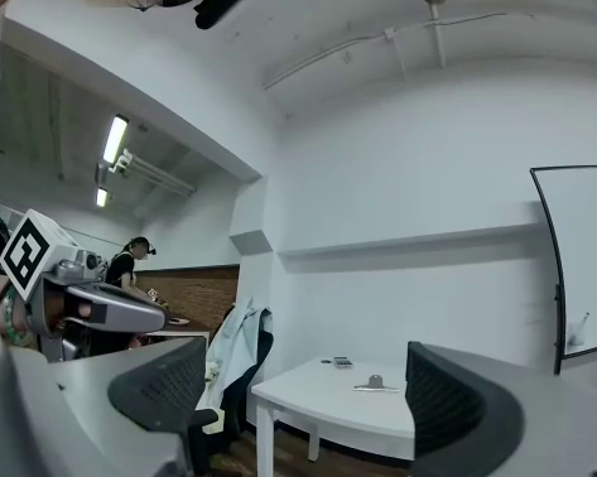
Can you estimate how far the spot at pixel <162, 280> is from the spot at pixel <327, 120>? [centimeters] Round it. 380
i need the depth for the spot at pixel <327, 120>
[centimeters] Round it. 173
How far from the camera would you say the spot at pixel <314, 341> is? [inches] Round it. 49
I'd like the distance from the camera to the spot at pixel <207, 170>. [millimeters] 3179
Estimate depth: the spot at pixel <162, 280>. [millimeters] 3185
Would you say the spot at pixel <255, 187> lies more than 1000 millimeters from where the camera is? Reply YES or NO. YES
